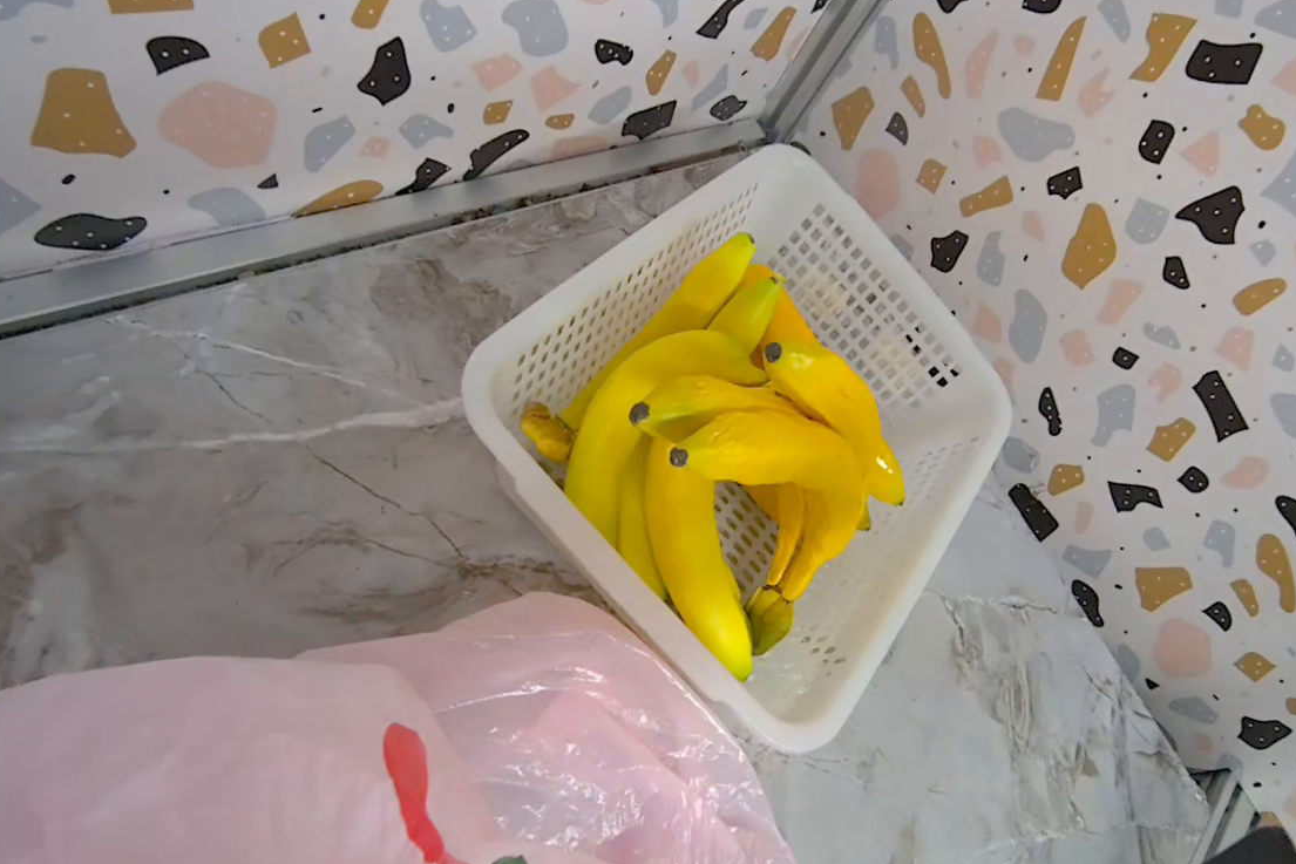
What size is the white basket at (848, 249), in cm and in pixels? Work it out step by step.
Real size ≈ 26.4 cm
Edges: (600, 255), (910, 609)
Size in pixels = √((910 − 600)² + (609 − 255)²) = 471 px
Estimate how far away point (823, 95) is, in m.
0.742
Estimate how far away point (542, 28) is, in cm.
49.9
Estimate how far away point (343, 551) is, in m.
0.424
